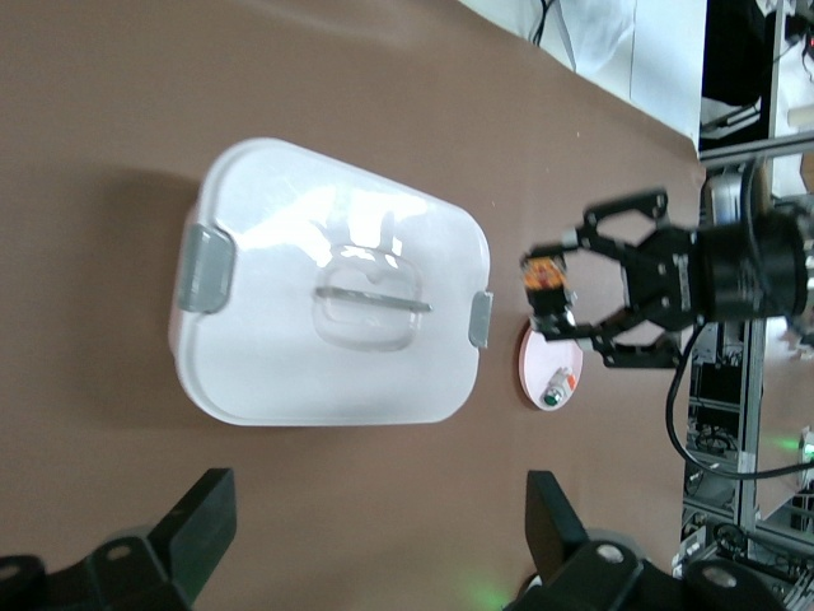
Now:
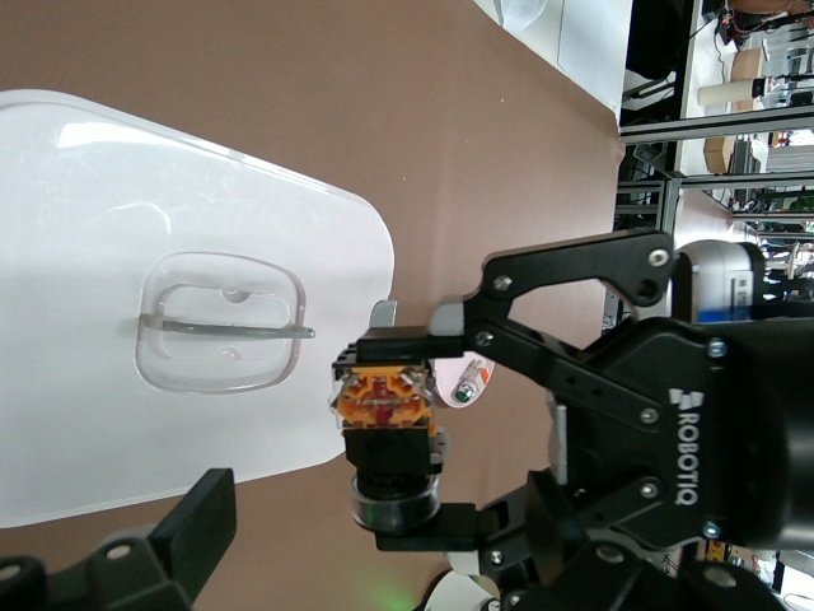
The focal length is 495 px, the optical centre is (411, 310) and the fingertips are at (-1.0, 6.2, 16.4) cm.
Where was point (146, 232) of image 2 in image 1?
[321, 229]
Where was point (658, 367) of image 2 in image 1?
[667, 248]
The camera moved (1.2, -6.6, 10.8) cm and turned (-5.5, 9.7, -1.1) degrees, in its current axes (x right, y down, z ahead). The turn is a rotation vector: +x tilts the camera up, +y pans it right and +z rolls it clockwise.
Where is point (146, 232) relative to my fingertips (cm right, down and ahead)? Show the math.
In image 1: (321, 229)
Lens distortion: small
Corrected for the turn = (321, 229) rotated by (5.5, -9.7, 1.1) degrees = (230, 171)
Parallax in x = 230 - 146 = 84 px
Pixels from centre = 230 - 411 = -181 px
Depth = (focal length * move right - pixels from centre * move ahead) / parallax = (495 * 1.2 - (-181) * 10.8) / 84 = (594 - (-1954.8)) / 84 = 2548.8 / 84 = 30.3 cm
Right of the camera = (x - centre x) * depth / focal length = (146 - 411) * 30.3 / 495 = -16.2 cm
Down from the camera = (y - centre y) * depth / focal length = (232 - 310) * 30.3 / 495 = -4.8 cm
Offset = (right, down, depth) - fingertips = (-16.2, -4.8, 30.3) - (-1.0, 6.2, 16.4) = (-15.2, -11.0, 13.9) cm
Between the fingers? no
